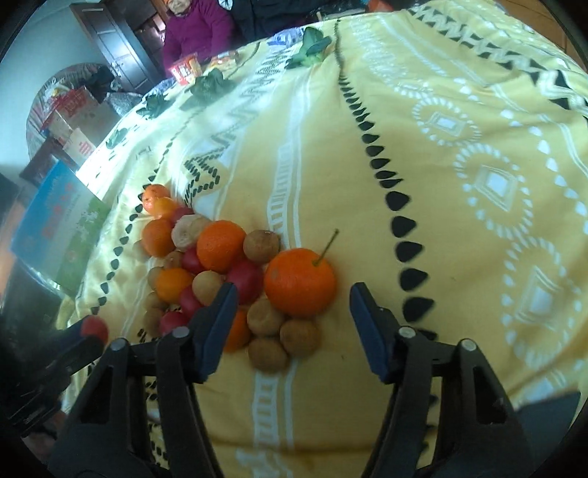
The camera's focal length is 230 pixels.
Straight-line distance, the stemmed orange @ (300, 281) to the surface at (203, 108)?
It's about 44.7 cm.
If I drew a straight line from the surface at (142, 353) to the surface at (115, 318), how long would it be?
It's about 18.6 cm.
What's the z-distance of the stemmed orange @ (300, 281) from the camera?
It's about 11.5 cm away.
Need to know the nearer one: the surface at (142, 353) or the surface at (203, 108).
The nearer one is the surface at (142, 353).
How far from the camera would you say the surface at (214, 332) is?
About 7.8 cm.
